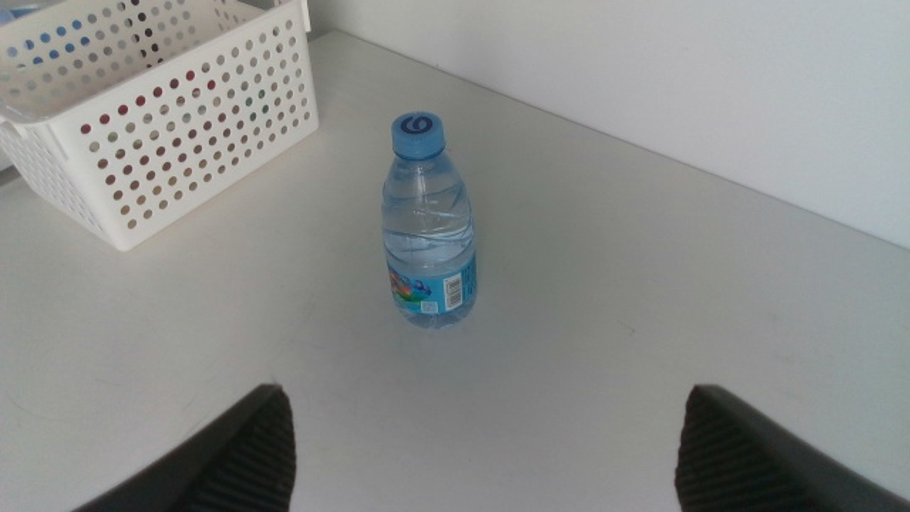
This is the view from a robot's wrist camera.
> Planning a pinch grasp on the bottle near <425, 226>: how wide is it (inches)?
Maybe 2.4 in.
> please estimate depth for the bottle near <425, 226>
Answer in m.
I'd estimate 0.412 m.
